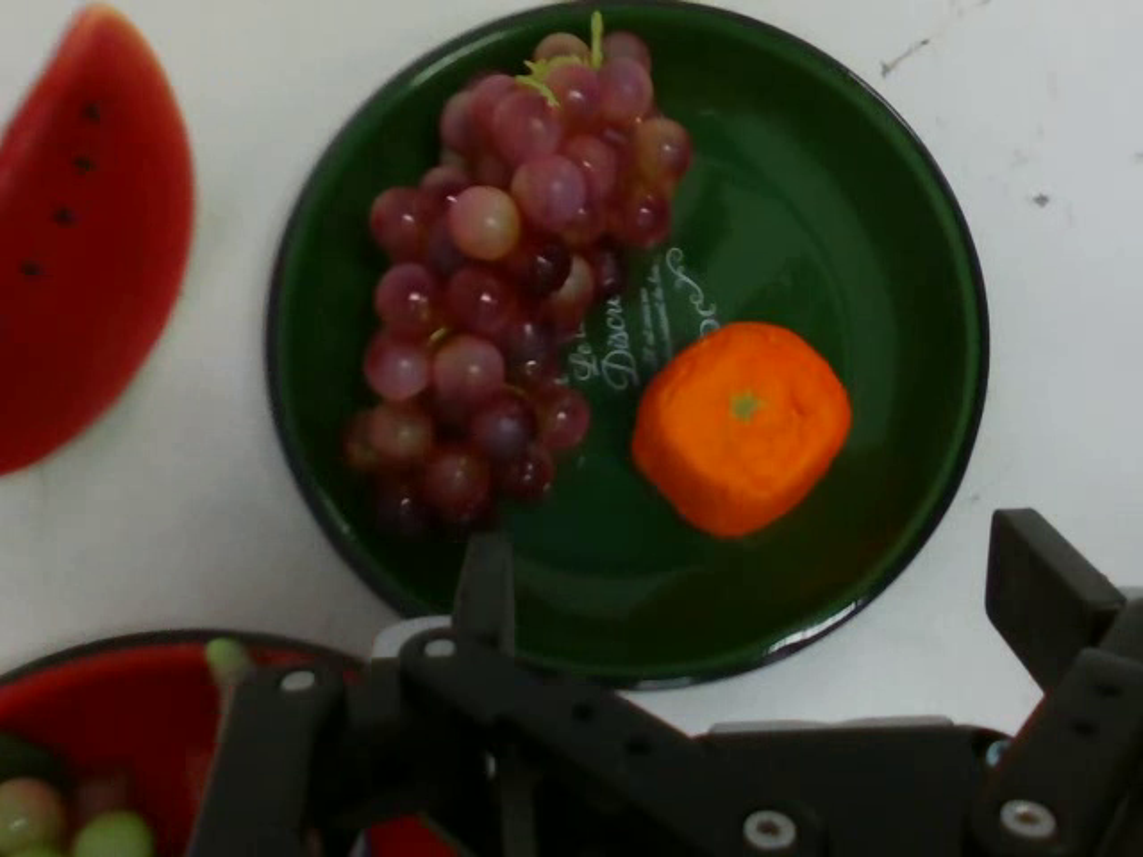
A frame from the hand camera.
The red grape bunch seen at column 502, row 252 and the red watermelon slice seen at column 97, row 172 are 12.2 cm apart.
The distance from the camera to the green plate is 37.0 cm.
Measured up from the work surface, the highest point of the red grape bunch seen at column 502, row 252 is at 7.5 cm.
